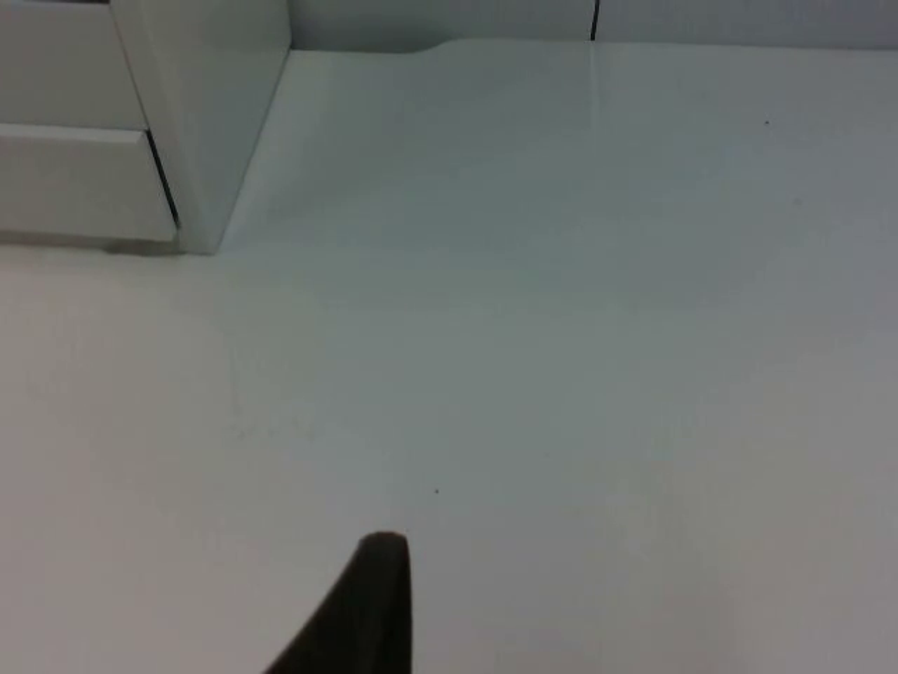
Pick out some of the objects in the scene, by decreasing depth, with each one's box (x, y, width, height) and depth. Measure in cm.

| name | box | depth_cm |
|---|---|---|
| white drawer unit | [0, 124, 175, 118] | 49.8 |
| white drawer unit | [0, 0, 146, 129] | 43.9 |

